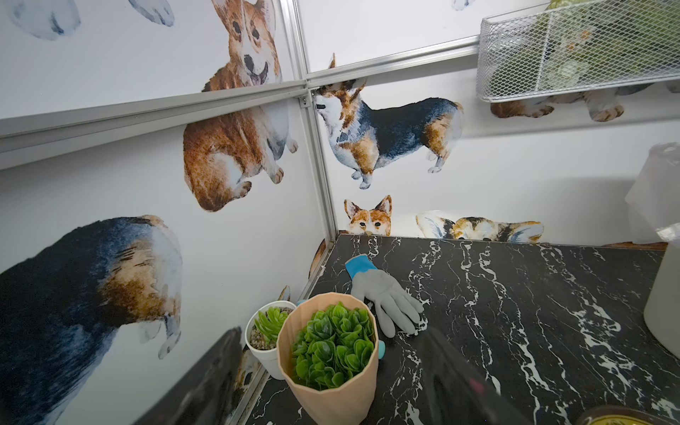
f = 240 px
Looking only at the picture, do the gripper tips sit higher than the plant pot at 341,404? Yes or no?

yes

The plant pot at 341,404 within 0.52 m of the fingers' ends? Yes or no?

yes

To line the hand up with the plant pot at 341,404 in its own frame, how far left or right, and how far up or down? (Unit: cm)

1 cm to the right / 23 cm down

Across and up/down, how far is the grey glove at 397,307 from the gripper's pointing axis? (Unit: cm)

12 cm to the right / 27 cm down

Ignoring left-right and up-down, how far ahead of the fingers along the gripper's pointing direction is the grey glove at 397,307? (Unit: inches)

10 in

